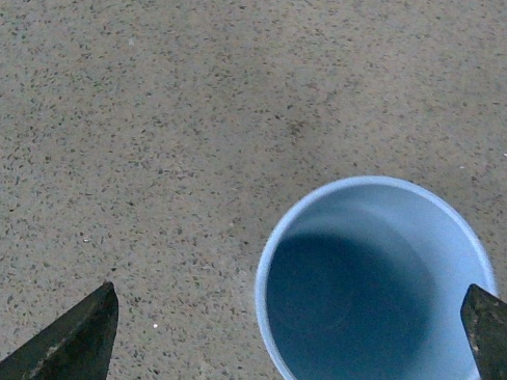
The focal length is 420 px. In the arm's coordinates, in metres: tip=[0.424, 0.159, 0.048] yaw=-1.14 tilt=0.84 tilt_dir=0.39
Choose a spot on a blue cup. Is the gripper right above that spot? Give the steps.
Blue cup: pixel (324, 294)
Where the gripper would land: (273, 307)
Error right in the image ≈ 0.040 m
Error up in the image ≈ 0.016 m
Image right, in the arm's axes = (cos(yaw), sin(yaw)) = (cos(-1.14), sin(-1.14)) = (0.418, -0.909)
Image up, in the arm's axes = (-sin(yaw), cos(yaw)) = (0.909, 0.418)
Move = error right × image right + error up × image up = 0.040 × (0.418, -0.909) + 0.016 × (0.909, 0.418) = (0.031, -0.030) m
Target = tip + move = (0.424, 0.159) + (0.031, -0.030) = (0.455, 0.129) m
Distance to move = √(0.031² + (-0.030)²) = 0.043 m
Lined up (within 0.02 m)? 0.043 ≥ 0.02, so no
